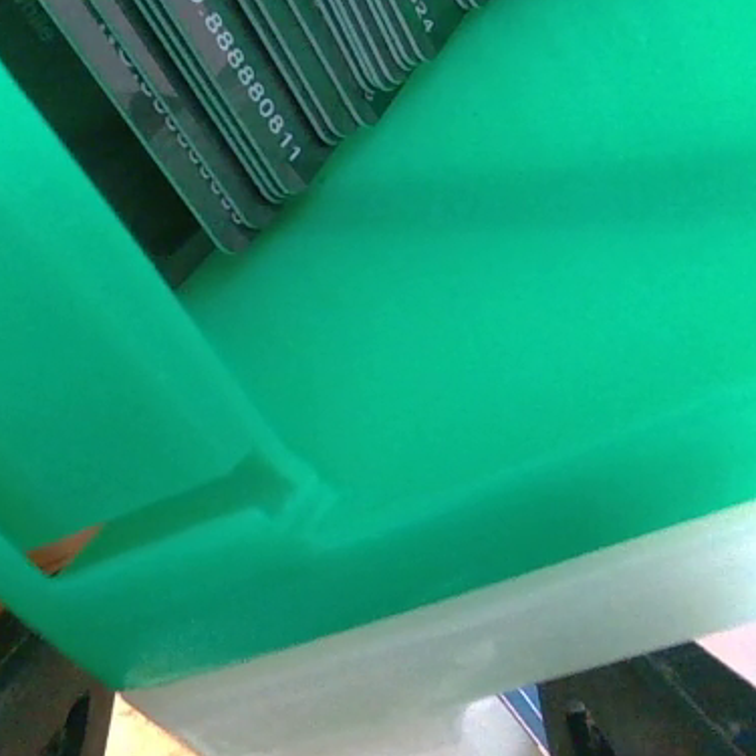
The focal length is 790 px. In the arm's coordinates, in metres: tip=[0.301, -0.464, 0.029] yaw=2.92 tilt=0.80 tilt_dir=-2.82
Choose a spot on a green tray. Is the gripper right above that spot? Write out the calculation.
Green tray: at (577, 242)
Where the gripper would land: (321, 615)
Gap right in the image ≈ -0.005 m, ignoring height (the point only appears right of the landing spot because of the viewpoint)
Gap up in the image ≈ 0.043 m
Image right, in the arm's axes = (cos(yaw), sin(yaw)) = (cos(2.92), sin(2.92)) = (-0.976, 0.220)
Image up, in the arm's axes = (-sin(yaw), cos(yaw)) = (-0.220, -0.976)
Move = gap right × image right + gap up × image up = -0.005 × (-0.976, 0.220) + 0.043 × (-0.220, -0.976) = (-0.005, -0.043) m
New position = tip + move = (0.301, -0.464) + (-0.005, -0.043) = (0.296, -0.507) m
Distance to move = √((-0.005)² + (-0.043)²) = 0.043 m
Lined up (within 0.02 m)? 0.043 ≥ 0.02, so no
